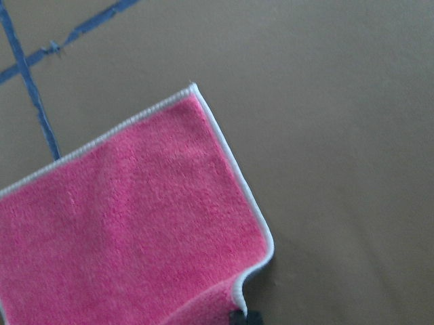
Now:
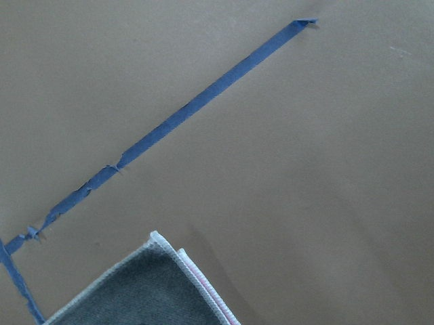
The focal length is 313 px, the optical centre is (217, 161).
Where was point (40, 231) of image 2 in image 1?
[61, 47]
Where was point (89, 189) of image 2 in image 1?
[114, 12]
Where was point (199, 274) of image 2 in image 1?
[205, 100]
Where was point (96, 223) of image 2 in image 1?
[116, 44]
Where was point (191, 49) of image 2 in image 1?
out of view
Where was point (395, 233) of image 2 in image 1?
[400, 81]
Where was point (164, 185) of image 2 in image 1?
[187, 14]
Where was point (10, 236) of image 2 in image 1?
[32, 48]
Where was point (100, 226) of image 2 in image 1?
[119, 47]
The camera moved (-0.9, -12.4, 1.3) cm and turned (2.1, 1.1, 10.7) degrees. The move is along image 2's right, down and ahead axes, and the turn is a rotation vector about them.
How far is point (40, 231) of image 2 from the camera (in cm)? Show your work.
Match in image 1: (61, 47)
Lens distortion: small
With the camera's turn undone = (61, 47) rotated by (-2.1, -1.1, -10.7) degrees = (38, 90)
Shift in y = 90 − 231 = -141 px
Pixels from centre = 90 − 161 = -71 px
Depth = (focal length × move down − pixels from centre × move ahead) / shift = (313 × (-12.4) − (-71) × 1.3) / (-141) = (-3881.2 − (-92.3)) / (-141) = -3788.9 / (-141) = 26.9 cm
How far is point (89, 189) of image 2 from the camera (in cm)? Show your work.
Match in image 1: (114, 12)
Lens distortion: small
With the camera's turn undone = (114, 12) rotated by (-2.1, -1.1, -10.7) degrees = (84, 47)
Shift in y = 47 − 189 = -142 px
Pixels from centre = 47 − 161 = -114 px
Depth = (focal length × move down − pixels from centre × move ahead) / shift = (313 × (-12.4) − (-114) × 1.3) / (-142) = (-3881.2 − (-148.2)) / (-142) = -3733 / (-142) = 26.3 cm
